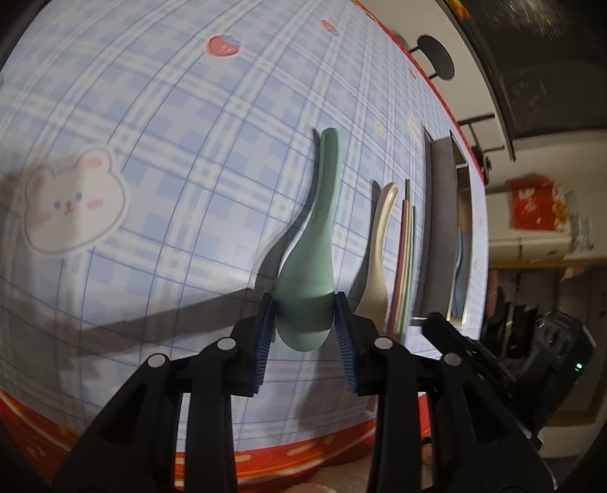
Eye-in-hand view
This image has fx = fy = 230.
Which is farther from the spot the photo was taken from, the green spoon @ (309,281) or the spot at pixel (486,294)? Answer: spot at pixel (486,294)
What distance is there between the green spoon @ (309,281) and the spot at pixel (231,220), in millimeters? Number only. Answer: 53
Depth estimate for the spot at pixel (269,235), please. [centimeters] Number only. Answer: 13.6
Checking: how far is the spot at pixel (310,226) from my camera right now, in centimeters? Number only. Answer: 13.7
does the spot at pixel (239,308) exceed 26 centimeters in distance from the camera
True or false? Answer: False.
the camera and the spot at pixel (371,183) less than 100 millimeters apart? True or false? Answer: False.
